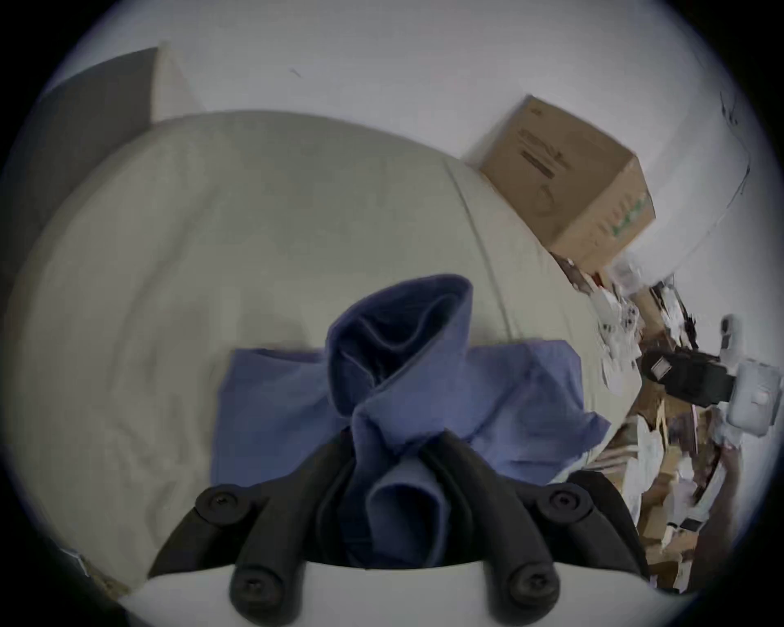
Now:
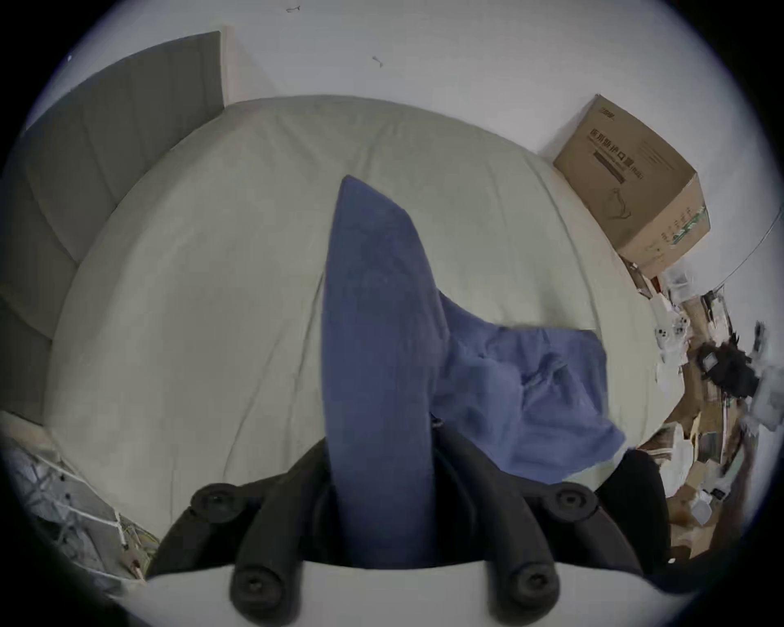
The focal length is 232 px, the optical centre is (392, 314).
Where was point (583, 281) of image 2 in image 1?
[487, 274]
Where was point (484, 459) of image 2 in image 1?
on the gripper
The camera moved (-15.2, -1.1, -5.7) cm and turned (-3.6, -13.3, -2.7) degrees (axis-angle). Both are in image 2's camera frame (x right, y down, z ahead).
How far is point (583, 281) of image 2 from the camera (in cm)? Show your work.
Same point in image 1: (487, 274)
Lens distortion: too large to triangulate
Depth by eye ≈ 36.9 cm
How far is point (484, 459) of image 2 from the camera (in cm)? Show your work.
Same point in image 1: it moves with the camera, so can't triangulate
Depth by eye ≈ 6.6 cm
